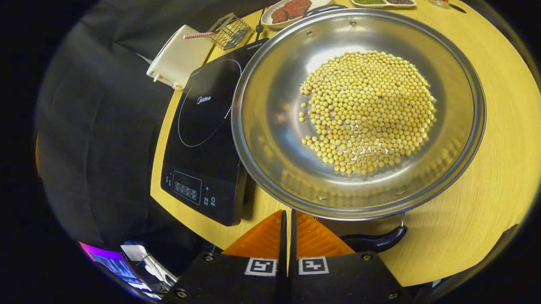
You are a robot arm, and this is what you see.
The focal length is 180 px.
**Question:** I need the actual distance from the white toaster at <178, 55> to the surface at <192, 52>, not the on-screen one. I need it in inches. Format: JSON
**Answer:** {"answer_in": 2.1}

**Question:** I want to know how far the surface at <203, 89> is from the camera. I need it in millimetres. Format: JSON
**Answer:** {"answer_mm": 324}

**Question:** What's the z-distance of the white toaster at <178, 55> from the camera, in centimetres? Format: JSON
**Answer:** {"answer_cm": 38.4}

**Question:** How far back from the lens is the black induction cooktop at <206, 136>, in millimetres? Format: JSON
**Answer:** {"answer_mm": 279}

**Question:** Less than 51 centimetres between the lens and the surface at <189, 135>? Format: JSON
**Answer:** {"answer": true}

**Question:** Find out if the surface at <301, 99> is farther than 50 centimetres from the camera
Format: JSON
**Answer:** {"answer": false}

